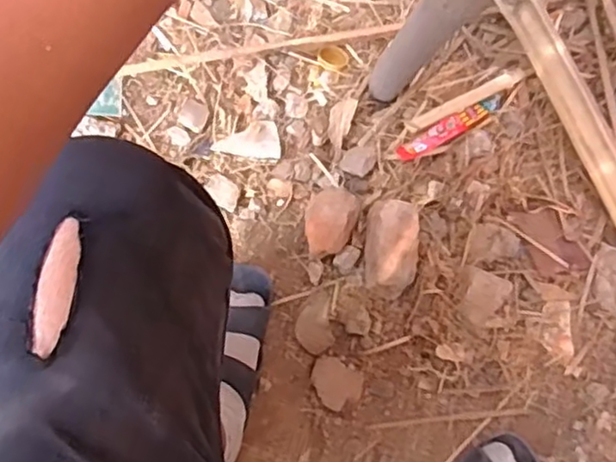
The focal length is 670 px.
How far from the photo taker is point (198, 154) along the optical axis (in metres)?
0.85

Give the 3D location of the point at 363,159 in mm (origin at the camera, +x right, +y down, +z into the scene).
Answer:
(68, -89, 833)

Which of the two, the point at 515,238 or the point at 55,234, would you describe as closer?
the point at 55,234

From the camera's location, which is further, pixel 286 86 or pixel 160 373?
pixel 286 86

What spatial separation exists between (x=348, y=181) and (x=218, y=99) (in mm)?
201

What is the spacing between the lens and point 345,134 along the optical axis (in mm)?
852

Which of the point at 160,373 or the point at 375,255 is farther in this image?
the point at 375,255

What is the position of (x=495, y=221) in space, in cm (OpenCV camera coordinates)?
(22.4, -1.3, 82.0)

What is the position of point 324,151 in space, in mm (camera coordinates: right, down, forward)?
(21, -102, 859)

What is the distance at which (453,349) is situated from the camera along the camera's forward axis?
0.79m

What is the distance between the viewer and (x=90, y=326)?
38.7cm

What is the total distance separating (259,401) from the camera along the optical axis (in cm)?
80.6

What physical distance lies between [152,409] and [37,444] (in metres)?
0.07

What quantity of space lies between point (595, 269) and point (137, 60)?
2.056 ft

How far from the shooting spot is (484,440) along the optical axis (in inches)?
31.48

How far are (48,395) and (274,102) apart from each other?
558 mm

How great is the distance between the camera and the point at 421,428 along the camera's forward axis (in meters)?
0.81

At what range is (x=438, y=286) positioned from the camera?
0.79 metres

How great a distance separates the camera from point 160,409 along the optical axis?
41.0 cm

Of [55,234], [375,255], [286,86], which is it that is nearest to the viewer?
[55,234]

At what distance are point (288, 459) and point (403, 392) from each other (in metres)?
0.15

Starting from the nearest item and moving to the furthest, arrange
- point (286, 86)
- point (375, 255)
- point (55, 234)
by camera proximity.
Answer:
point (55, 234) < point (375, 255) < point (286, 86)
